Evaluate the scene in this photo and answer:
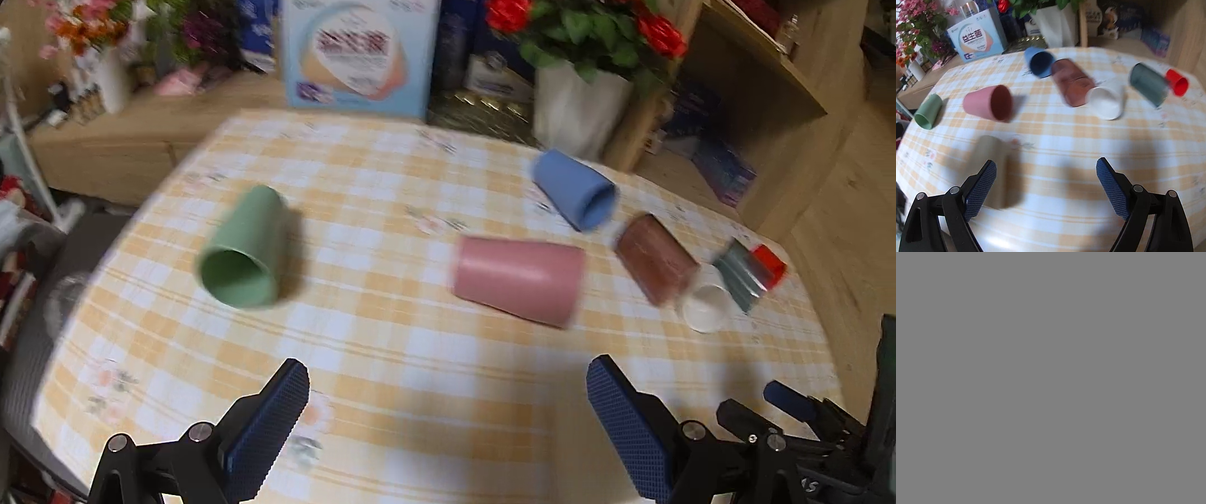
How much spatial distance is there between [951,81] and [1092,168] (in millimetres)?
584

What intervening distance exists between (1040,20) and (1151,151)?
47.7cm

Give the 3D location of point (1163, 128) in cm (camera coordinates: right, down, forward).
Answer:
(23.4, 0.5, 21.4)

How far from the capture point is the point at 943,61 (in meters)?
0.690

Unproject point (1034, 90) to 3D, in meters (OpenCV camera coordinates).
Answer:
(-0.039, -0.083, 0.315)

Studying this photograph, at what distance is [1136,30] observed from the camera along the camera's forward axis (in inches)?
19.00

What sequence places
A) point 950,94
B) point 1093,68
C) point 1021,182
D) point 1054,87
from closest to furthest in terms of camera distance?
point 1021,182
point 1054,87
point 1093,68
point 950,94

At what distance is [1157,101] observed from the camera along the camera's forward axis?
0.231 metres

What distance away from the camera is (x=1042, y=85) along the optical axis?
0.322 meters

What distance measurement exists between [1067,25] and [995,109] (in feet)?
1.192

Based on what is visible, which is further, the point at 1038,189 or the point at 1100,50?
the point at 1100,50

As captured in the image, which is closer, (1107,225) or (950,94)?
(1107,225)

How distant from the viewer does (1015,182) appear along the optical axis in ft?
0.656

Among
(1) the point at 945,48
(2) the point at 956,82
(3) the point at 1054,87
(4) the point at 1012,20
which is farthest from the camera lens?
(1) the point at 945,48

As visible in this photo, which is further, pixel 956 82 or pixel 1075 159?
pixel 956 82

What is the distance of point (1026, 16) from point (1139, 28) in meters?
0.595

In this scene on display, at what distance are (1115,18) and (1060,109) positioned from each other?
1.796ft

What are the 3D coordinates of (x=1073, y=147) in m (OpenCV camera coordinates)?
(0.038, 0.036, 0.224)

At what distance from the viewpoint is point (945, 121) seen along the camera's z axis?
0.994 feet

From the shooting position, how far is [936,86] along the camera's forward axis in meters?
0.450

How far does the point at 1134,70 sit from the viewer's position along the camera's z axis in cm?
24.9

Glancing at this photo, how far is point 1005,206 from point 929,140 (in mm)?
301

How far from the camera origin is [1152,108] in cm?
24.5
